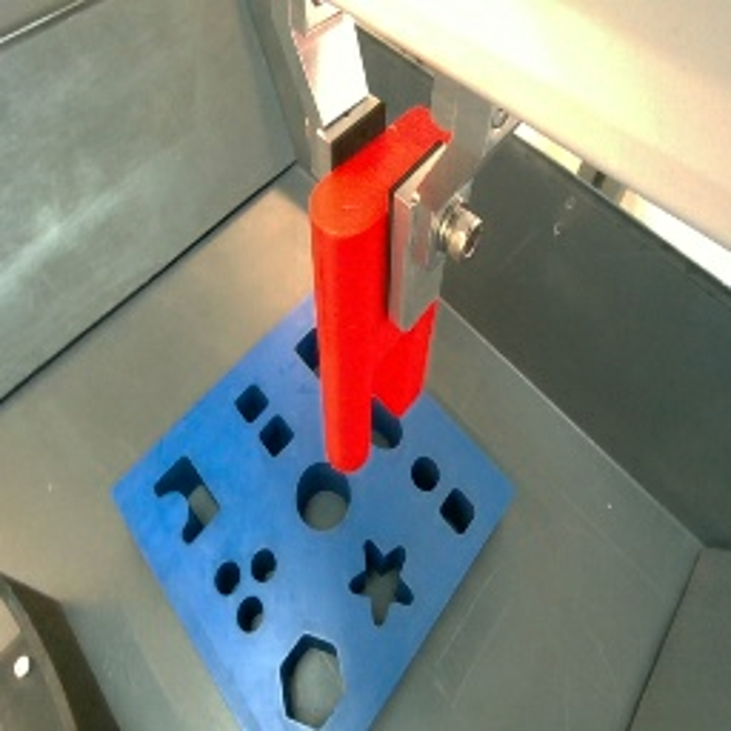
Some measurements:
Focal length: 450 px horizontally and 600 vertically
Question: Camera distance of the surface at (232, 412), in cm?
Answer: 37.4 cm

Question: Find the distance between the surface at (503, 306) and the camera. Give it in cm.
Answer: 44.4 cm

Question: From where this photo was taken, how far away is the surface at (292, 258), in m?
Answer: 0.511 m

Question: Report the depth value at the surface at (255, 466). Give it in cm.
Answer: 35.6 cm

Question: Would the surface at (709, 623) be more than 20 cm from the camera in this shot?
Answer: yes

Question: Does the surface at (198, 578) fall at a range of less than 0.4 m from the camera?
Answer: yes

